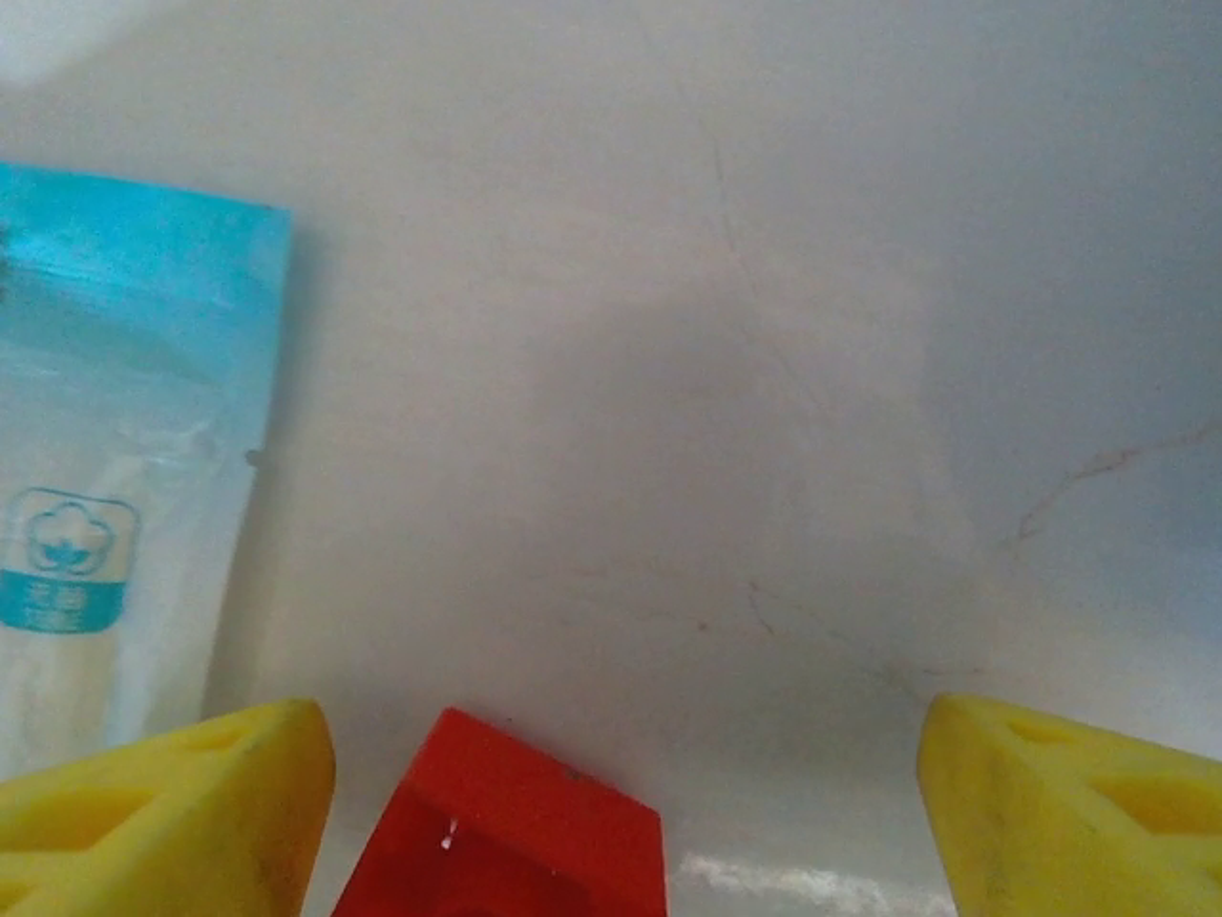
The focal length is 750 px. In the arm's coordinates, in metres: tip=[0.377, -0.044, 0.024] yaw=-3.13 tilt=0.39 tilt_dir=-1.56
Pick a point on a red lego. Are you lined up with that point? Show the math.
Red lego: at (489, 830)
Going straight down, the gripper lands at: (624, 716)
Gap right in the image ≈ -0.015 m
Gap up in the image ≈ -0.006 m
Image right, in the arm's axes = (cos(yaw), sin(yaw)) = (cos(-3.13), sin(-3.13)) = (-1.000, -0.012)
Image up, in the arm's axes = (-sin(yaw), cos(yaw)) = (0.012, -1.000)
Move = gap right × image right + gap up × image up = -0.015 × (-1.000, -0.012) + (-0.006) × (0.012, -1.000) = (0.015, 0.006) m
Target = tip + move = (0.377, -0.044) + (0.015, 0.006) = (0.392, -0.038) m
Distance to move = √(0.015² + 0.006²) = 0.016 m
Lined up (within 0.02 m)? 0.016 < 0.02, so yes
